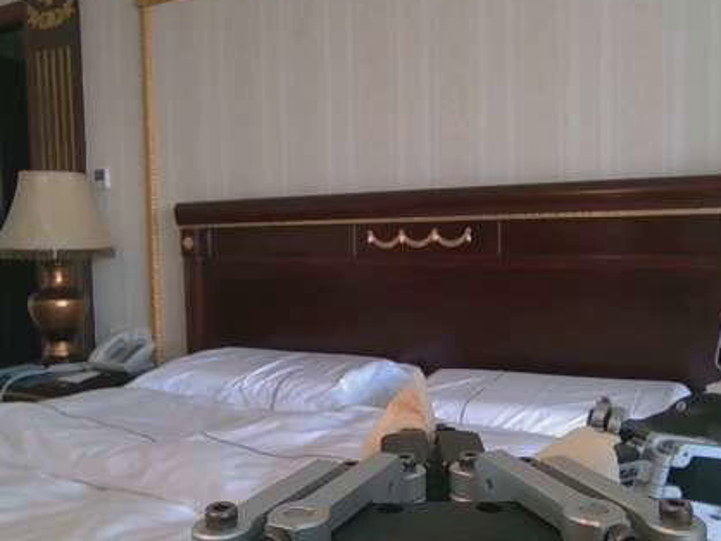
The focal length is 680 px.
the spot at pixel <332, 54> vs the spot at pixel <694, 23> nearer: The spot at pixel <694, 23>.
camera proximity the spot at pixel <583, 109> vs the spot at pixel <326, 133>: The spot at pixel <583, 109>.
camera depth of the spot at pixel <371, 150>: 219 centimetres.
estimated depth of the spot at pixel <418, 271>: 207 centimetres.
